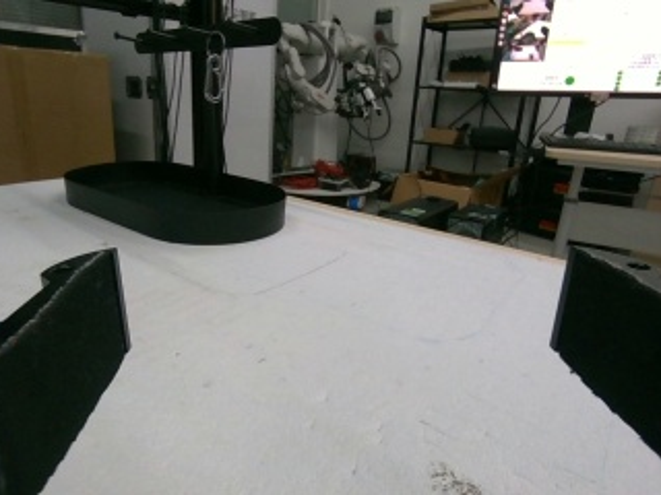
Q: Now find how far the cross bar at column 205, row 36 is from the small metal carabiner at column 213, row 64.
A: 3.4 centimetres
Q: Which one is more in the foreground, the spot at column 118, row 318 or the spot at column 372, row 81?
A: the spot at column 118, row 318
Q: Determine the distance from the spot at column 34, row 81 to the spot at column 158, row 434.
A: 201.5 centimetres
Q: If you measured straight from the spot at column 372, row 81 to the spot at column 362, row 89 with a ruler, what would you get?
A: 13.7 centimetres
Q: how far away is the spot at column 246, row 81 from the camera in this shot
A: 251.2 centimetres
Q: Which is the more distant of the cross bar at column 205, row 36 and the spot at column 9, row 275?
A: the cross bar at column 205, row 36
Q: Please compare the spot at column 34, row 81 and the small metal carabiner at column 213, row 64 and say which is nearer to the camera.
A: the small metal carabiner at column 213, row 64
Q: what is distance of the spot at column 158, row 434 to the camera
A: 17.5 centimetres
